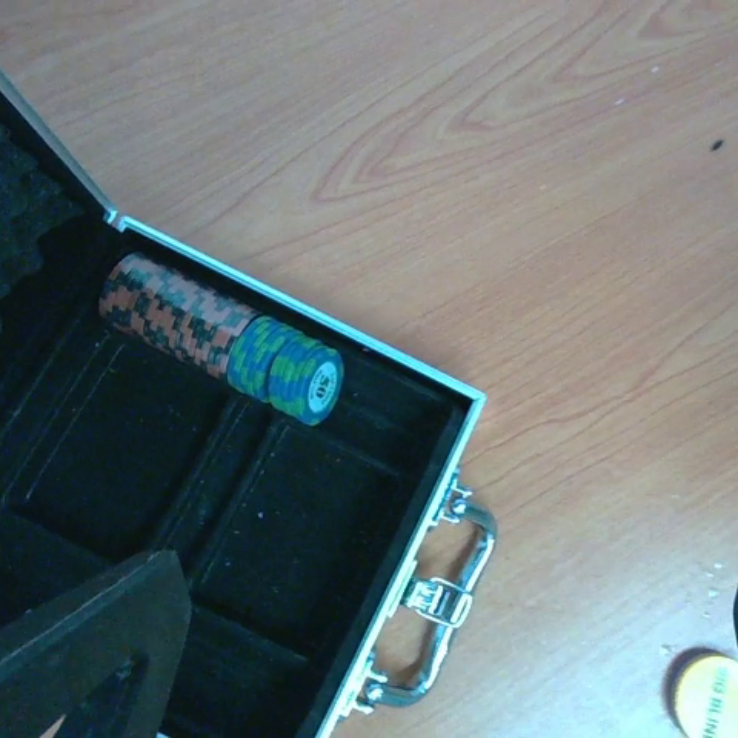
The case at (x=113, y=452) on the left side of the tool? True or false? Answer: true
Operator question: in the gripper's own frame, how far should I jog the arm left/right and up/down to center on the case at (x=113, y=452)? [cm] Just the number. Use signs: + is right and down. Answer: (-17.5, 9.1)
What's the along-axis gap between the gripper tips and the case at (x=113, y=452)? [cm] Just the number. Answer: 18.2
